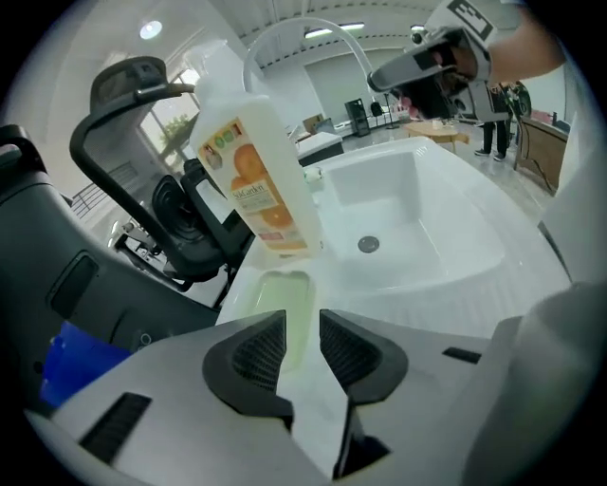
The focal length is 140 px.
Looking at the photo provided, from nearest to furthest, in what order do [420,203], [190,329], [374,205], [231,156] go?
[231,156]
[190,329]
[420,203]
[374,205]

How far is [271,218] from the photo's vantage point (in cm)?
17.4

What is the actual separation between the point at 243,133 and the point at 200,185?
430 millimetres

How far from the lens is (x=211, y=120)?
10.2cm

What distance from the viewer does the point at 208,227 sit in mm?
463

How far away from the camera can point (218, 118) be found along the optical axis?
10.1 centimetres

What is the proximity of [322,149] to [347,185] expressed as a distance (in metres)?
0.59

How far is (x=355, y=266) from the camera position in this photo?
0.35 meters

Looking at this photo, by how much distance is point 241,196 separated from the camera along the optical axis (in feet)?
0.52

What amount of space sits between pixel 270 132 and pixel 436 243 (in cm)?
41.6

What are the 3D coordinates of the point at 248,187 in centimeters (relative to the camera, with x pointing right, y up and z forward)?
(-6.2, 6.0, 14.8)

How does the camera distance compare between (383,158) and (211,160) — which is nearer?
(211,160)

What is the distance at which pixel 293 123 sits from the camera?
12.117 ft

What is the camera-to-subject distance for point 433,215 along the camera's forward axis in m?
0.29

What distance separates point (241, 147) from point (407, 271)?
0.38 meters

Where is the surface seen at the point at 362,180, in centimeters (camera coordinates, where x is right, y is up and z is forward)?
(18.8, 19.3, 41.8)

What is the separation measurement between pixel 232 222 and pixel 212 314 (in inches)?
13.77

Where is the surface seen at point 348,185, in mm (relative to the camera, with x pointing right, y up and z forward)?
(146, 182, 438)

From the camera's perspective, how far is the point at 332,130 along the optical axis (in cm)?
351.8

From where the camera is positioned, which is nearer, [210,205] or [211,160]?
[211,160]

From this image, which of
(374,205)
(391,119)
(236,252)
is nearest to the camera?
(374,205)

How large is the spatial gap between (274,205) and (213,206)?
43.1 centimetres

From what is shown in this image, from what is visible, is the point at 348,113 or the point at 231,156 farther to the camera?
the point at 348,113
